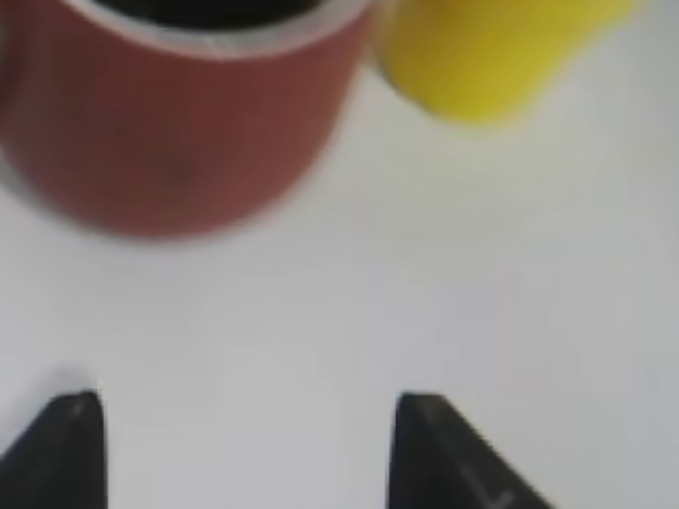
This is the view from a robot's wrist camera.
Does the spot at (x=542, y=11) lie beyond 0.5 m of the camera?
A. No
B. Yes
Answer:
A
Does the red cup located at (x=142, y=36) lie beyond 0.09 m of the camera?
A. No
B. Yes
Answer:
B
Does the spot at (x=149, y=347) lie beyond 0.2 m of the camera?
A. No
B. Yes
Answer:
B
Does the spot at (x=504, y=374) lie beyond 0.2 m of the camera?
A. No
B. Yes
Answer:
B
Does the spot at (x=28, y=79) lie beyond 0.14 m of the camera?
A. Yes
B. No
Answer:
A
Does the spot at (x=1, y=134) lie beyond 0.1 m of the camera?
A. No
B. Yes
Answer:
B
